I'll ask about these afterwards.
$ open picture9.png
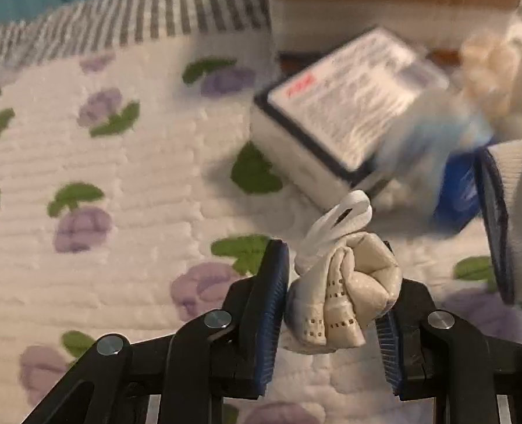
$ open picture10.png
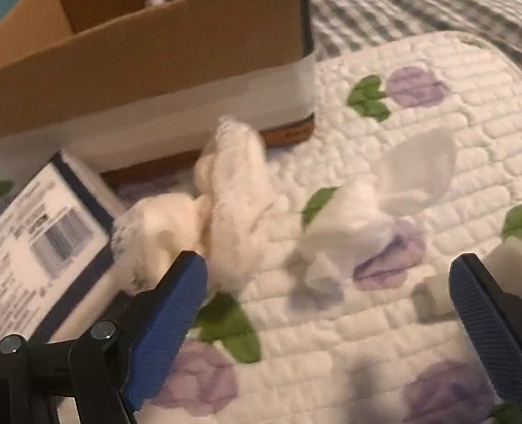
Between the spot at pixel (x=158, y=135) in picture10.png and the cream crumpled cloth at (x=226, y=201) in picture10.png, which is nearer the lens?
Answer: cream crumpled cloth at (x=226, y=201) in picture10.png
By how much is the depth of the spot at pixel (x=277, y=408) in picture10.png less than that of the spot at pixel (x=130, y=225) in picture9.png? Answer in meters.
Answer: 0.084
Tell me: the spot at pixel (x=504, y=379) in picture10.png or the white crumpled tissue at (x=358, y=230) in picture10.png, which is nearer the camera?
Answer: spot at pixel (x=504, y=379) in picture10.png
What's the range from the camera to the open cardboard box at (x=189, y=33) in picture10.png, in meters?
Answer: 0.138
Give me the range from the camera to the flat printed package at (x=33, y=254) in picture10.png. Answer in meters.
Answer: 0.137
